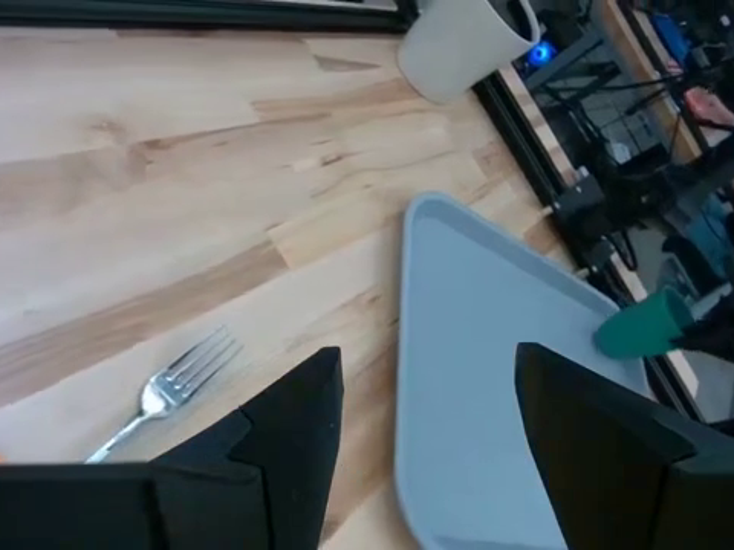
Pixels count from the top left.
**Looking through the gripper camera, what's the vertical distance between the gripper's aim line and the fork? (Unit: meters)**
down 0.113

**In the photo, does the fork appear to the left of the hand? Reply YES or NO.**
YES

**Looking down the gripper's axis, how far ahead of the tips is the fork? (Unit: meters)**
0.170

